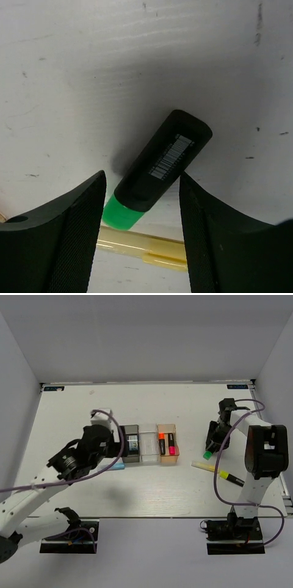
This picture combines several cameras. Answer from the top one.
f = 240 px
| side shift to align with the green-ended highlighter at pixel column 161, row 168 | right by 1.1 cm |
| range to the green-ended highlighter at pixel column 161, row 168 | 13.0 cm |
